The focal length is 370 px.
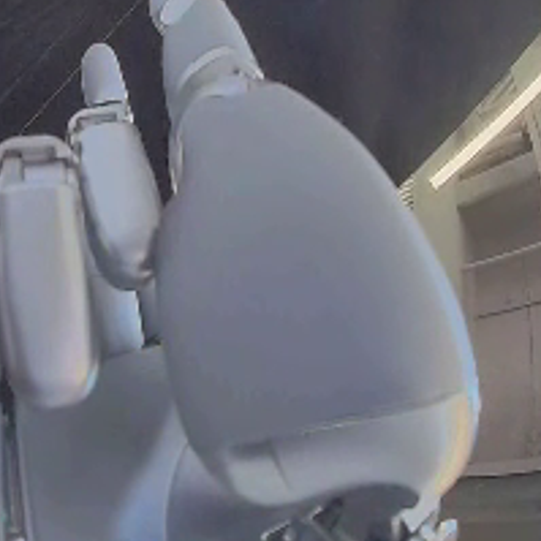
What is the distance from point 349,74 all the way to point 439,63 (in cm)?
31.9

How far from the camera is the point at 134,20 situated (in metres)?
0.77

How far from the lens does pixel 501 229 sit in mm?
2730

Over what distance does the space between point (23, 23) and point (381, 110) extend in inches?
43.21

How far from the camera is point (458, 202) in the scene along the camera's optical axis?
2899 millimetres

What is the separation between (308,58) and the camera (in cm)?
103.4

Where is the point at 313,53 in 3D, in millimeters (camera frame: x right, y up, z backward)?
(146, 516, -1024)

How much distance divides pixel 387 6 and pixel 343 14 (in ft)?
0.46

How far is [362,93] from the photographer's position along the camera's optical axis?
3.710 ft

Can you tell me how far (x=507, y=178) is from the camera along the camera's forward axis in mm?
2639

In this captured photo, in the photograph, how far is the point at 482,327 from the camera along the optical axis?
9.240 ft

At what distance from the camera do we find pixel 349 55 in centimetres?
103.8

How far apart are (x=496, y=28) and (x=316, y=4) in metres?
0.65

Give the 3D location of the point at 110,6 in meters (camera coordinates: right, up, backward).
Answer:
(-0.383, 0.495, -0.715)

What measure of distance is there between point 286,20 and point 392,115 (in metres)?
0.48

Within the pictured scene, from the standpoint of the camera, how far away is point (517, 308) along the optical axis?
8.623 ft

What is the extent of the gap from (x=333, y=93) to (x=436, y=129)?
1.422 ft

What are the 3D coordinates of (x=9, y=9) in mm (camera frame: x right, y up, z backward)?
(-537, 401, -533)
